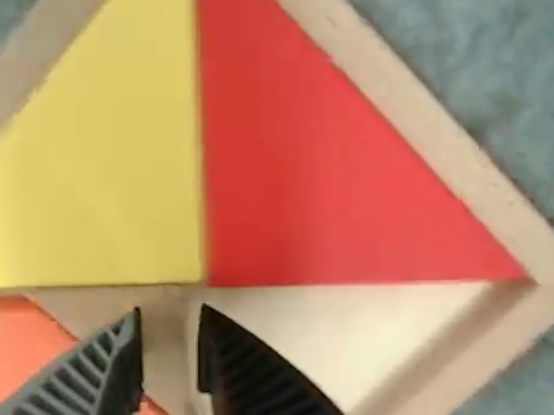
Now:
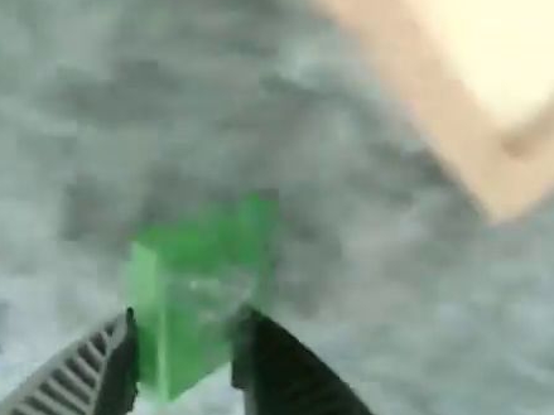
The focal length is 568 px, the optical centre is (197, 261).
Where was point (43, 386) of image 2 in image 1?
on the gripper
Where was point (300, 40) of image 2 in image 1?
out of view
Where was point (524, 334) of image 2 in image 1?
out of view
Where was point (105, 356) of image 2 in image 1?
on the gripper
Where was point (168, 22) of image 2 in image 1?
out of view
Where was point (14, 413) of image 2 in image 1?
on the gripper
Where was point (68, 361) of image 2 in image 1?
on the gripper
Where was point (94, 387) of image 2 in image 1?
on the gripper
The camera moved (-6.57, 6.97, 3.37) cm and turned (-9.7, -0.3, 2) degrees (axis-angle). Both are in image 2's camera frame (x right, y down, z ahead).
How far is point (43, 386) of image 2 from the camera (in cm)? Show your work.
Match in image 1: it moves with the camera, so can't triangulate
Estimated depth ≈ 10.0 cm
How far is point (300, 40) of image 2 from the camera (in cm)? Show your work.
Match in image 1: out of view, so can't triangulate
Estimated depth ≈ 10.8 cm
